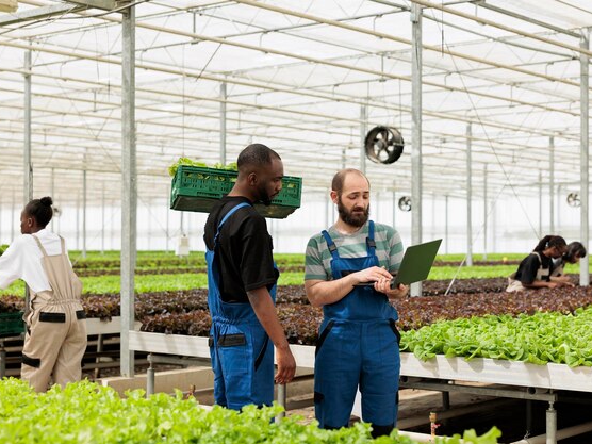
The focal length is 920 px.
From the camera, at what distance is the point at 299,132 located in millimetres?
29656

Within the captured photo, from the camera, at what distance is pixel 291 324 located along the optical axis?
692 cm

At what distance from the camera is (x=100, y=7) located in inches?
296

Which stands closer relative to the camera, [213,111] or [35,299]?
[35,299]

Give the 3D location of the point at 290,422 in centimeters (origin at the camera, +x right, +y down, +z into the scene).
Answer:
(-2, 65, 296)

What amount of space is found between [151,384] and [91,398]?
12.1ft

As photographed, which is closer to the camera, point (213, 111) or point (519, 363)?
point (519, 363)

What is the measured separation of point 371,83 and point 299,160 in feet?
41.2

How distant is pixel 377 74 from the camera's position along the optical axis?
51.4 ft

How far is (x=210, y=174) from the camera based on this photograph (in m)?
5.26

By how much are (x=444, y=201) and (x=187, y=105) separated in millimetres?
30477

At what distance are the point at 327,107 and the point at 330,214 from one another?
2589 cm

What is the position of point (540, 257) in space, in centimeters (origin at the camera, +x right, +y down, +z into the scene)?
(276, 40, 1037)

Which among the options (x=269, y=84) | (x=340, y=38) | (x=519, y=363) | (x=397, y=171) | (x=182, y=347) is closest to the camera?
(x=519, y=363)

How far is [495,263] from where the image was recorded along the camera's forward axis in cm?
2822

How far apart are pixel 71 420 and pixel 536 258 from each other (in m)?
8.14

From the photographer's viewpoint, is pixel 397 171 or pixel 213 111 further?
pixel 397 171

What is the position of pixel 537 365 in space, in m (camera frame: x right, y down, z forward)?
(1.41, 0.84, 5.37)

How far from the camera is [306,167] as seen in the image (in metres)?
36.6

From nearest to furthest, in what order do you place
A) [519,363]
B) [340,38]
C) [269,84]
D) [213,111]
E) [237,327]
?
[237,327], [519,363], [340,38], [269,84], [213,111]

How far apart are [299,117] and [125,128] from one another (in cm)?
1755

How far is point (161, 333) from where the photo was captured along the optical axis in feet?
23.9

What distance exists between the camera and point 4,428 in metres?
2.68
